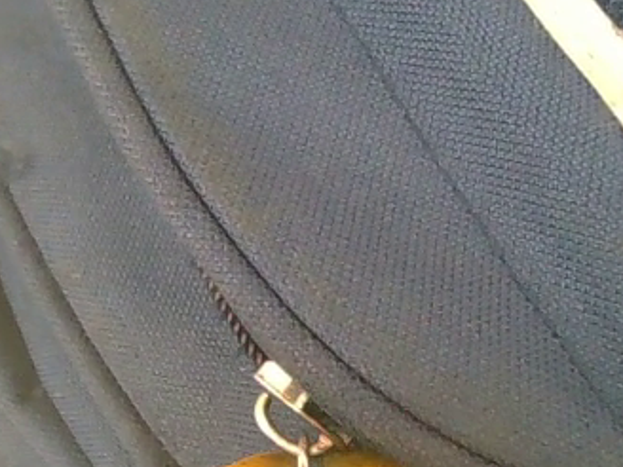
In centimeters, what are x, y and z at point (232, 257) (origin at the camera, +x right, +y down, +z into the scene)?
(-1.0, 0.3, 9.8)

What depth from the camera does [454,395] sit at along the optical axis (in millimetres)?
88

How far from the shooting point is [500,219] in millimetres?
93

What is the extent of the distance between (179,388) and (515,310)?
0.168 ft

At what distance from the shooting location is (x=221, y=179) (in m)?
0.10

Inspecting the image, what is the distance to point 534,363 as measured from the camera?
8.8 cm

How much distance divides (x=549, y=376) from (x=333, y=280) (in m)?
0.03

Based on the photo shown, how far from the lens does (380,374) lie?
89mm

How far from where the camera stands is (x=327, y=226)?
0.318 feet

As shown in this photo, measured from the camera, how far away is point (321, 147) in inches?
3.97

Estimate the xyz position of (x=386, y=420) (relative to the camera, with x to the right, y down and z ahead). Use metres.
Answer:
(0.009, 0.022, 0.088)

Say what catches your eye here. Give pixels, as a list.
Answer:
- fabric [466, 147]

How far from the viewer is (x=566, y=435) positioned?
86mm
